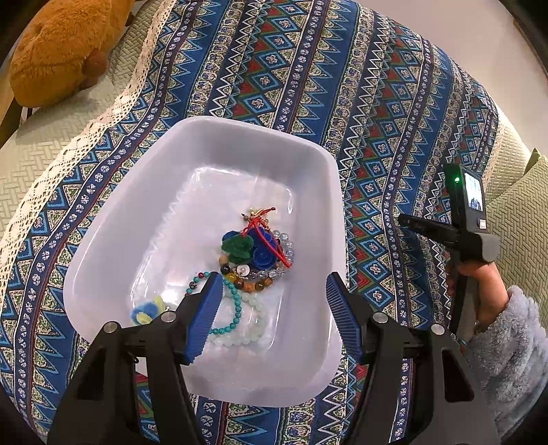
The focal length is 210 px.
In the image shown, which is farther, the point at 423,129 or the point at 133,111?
the point at 423,129

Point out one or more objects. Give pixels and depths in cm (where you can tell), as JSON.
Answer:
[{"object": "white plastic tray", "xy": [144, 212], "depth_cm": 18.4}, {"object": "orange plush animal", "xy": [65, 45]}, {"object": "turquoise bead strand", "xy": [233, 308]}, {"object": "green cushion", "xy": [524, 212]}]

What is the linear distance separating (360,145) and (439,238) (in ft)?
0.60

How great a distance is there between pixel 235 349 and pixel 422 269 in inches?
11.16

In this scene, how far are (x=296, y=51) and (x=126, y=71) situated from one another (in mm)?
298

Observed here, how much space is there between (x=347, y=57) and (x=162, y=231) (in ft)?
1.14

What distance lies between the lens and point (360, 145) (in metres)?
0.29

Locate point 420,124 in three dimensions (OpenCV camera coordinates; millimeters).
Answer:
(253, -172, 269)

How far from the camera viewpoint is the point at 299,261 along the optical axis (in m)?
0.21

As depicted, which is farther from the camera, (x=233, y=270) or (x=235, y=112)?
(x=235, y=112)

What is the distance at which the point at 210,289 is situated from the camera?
0.10m

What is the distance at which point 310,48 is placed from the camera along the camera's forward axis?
0.752ft

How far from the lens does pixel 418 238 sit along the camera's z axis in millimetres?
300

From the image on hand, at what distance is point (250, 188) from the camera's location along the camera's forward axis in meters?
0.28

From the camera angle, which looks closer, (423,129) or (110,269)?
(110,269)

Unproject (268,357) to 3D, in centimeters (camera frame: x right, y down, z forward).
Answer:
(-0.5, 12.2, 16.4)

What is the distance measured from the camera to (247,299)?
0.636 ft

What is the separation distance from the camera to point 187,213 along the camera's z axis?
23.5cm
